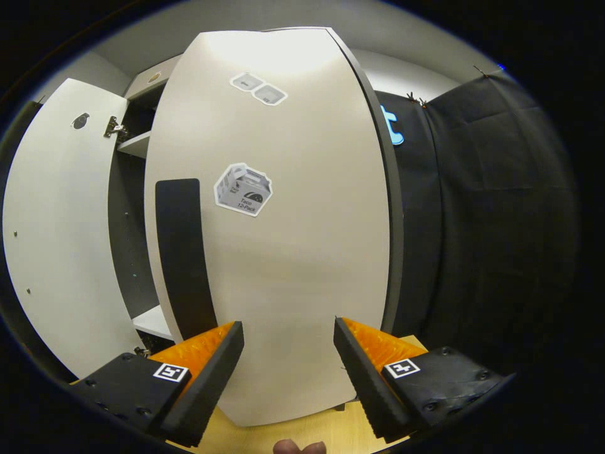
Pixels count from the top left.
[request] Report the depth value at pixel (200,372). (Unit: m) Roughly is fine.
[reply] From where the picture was taken, pixel (200,372) is about 0.06m away.
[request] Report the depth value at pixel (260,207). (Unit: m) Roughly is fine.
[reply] From where the picture was taken, pixel (260,207) is about 0.20m away.
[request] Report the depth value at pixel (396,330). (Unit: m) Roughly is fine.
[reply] From where the picture was taken, pixel (396,330) is about 0.91m away.
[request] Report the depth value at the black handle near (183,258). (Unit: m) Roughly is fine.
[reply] From where the picture was taken, the black handle near (183,258) is about 0.16m away.
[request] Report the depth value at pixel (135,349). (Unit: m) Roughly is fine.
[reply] From where the picture was taken, pixel (135,349) is about 0.25m away.
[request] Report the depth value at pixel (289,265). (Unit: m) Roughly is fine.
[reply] From where the picture was taken, pixel (289,265) is about 0.21m away.
